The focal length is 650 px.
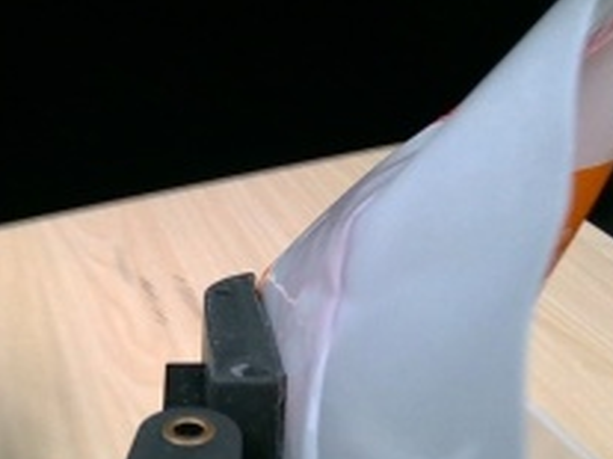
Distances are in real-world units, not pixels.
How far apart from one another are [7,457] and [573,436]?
11.83 inches

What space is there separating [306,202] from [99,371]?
9.38 inches

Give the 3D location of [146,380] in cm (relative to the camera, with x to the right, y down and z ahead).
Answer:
(-9.4, 8.9, 36.4)

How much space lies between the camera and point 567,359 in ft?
1.345

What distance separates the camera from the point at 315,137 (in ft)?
2.842

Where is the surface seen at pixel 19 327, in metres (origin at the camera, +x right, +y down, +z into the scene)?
(-0.189, 0.064, 0.397)

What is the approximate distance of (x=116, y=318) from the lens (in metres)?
0.411

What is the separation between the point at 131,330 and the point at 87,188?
1.267ft

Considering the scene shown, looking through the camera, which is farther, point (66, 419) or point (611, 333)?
point (611, 333)

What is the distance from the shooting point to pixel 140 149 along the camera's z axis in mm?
753

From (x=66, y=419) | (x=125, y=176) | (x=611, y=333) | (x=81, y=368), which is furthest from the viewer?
(x=125, y=176)

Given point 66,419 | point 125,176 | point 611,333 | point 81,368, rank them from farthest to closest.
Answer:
1. point 125,176
2. point 611,333
3. point 81,368
4. point 66,419

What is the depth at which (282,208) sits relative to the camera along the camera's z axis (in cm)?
53.3

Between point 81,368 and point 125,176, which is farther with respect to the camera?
point 125,176

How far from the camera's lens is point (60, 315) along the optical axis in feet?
1.342

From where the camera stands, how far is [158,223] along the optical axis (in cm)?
50.8

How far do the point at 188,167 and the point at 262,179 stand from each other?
248 mm

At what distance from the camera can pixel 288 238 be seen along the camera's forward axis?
1.635ft

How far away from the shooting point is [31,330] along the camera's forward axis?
39.6 centimetres

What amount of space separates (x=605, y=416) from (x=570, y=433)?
0.027 m

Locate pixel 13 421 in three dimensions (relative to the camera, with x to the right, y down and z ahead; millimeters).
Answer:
(-164, 108, 333)

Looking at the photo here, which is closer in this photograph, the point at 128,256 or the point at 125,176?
the point at 128,256

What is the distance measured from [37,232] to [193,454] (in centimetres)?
47.1
